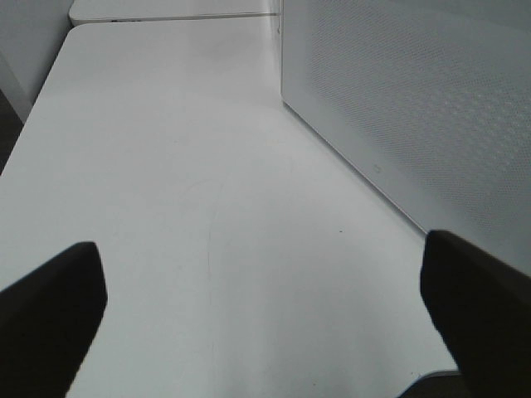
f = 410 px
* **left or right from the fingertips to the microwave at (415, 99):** right
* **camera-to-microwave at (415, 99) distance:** 34 centimetres
